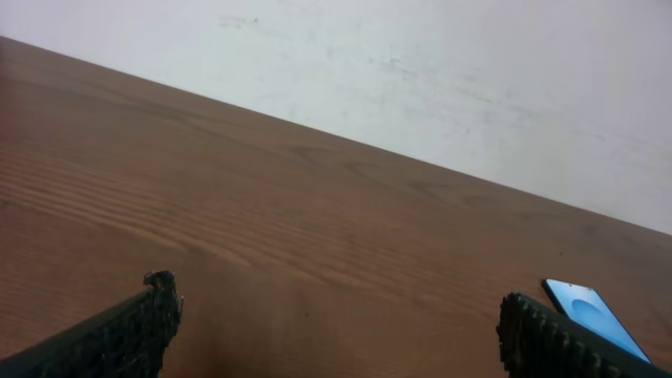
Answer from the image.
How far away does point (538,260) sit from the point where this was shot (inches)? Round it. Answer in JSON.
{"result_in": 19}

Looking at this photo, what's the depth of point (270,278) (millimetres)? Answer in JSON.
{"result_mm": 306}

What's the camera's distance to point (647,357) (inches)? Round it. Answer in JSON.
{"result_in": 14}

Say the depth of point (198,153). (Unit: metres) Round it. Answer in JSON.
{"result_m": 0.44}

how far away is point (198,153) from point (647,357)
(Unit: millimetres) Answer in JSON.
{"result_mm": 564}

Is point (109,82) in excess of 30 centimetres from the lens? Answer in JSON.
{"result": true}

